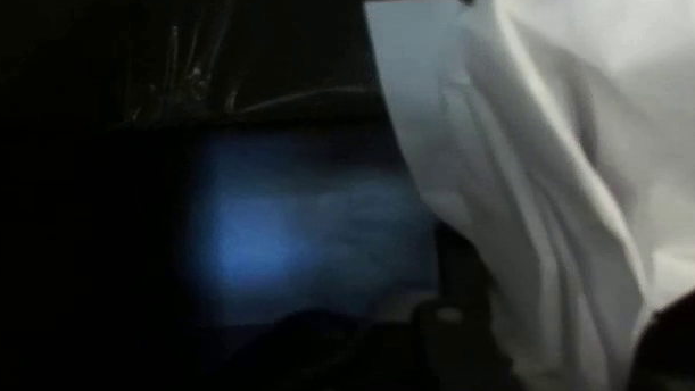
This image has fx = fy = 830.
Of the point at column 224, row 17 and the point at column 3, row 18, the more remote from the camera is the point at column 224, row 17.
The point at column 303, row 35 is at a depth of 0.497 m.
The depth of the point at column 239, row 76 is 0.503 m.
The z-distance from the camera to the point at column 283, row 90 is 0.503 m.
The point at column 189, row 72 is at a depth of 0.501 m.
